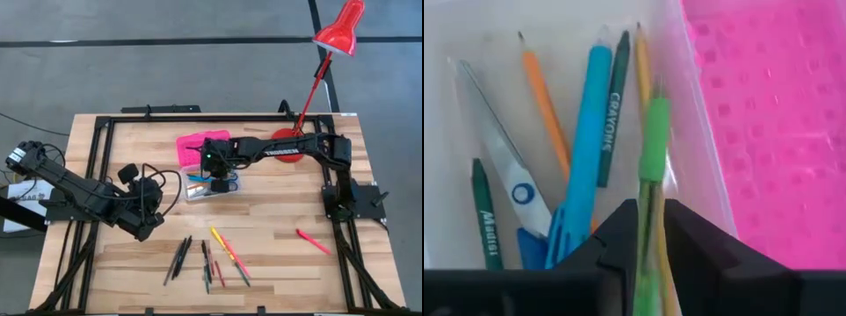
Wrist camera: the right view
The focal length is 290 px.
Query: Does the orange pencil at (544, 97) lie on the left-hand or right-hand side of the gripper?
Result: Left.
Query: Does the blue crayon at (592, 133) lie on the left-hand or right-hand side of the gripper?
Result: Left.
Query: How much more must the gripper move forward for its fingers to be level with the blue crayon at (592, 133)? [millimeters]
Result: Roughly 43 mm.
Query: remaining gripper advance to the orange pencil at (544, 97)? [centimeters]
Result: Roughly 6.0 cm.
